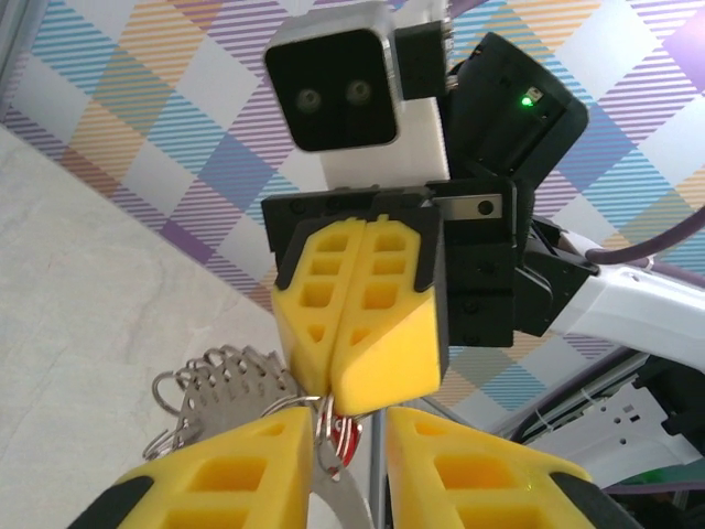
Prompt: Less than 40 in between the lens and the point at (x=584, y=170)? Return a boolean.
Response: True

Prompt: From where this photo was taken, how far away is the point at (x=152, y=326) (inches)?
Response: Approximately 19.9 in

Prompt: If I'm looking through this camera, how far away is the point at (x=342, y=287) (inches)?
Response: Approximately 5.1 in

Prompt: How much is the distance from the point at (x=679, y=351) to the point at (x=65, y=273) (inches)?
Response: Approximately 22.6 in

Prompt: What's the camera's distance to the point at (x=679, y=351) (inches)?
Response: Approximately 11.8 in

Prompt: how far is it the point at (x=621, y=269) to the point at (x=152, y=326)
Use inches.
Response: Approximately 18.5 in

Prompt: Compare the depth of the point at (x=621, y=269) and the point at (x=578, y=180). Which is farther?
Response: The point at (x=578, y=180)

